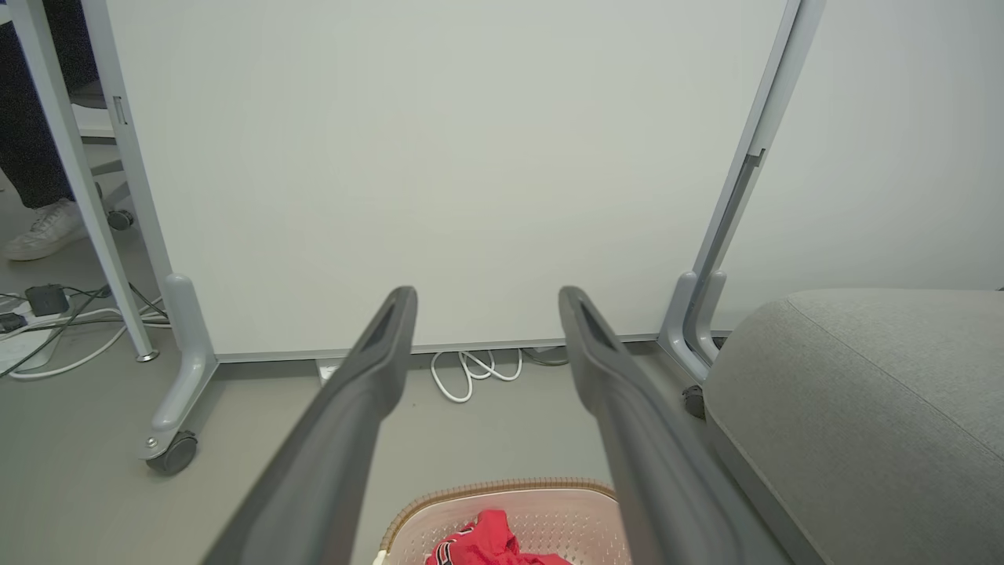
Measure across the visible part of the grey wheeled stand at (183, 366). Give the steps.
True size ~ 27.5 cm
Edges: (168, 473), (195, 293)
Apparent size = sqrt((195 - 168)**2 + (473 - 293)**2) = 182 px
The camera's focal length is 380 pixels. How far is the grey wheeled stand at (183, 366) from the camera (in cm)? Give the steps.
Distance from the camera = focal length * true size / apparent size = 380 * 27.5 / 182 = 57.4 cm
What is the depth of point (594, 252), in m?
0.740
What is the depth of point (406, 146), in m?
0.579
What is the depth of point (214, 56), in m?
0.476
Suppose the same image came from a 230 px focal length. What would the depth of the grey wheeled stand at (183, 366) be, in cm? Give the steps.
Distance from the camera = focal length * true size / apparent size = 230 * 27.5 / 182 = 34.8 cm
